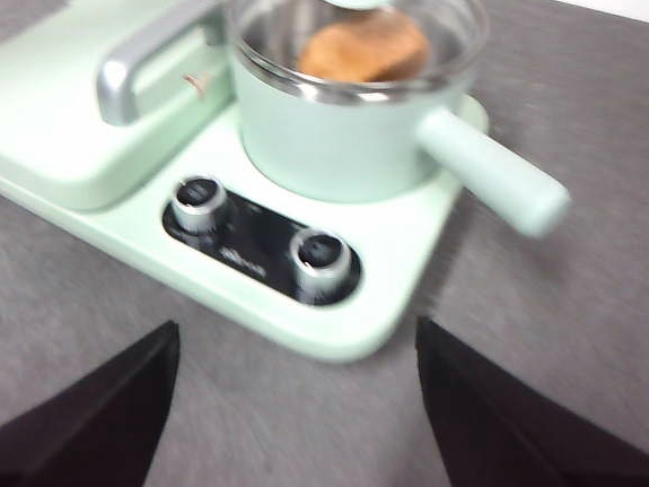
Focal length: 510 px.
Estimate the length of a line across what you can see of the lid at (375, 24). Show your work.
Physical size ≈ 15.7 cm
Edges: (228, 24), (487, 24)
Size in pixels = 487 - 228 = 259 px
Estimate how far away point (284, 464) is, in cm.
28.2
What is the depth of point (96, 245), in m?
0.338
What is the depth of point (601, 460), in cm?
6.8
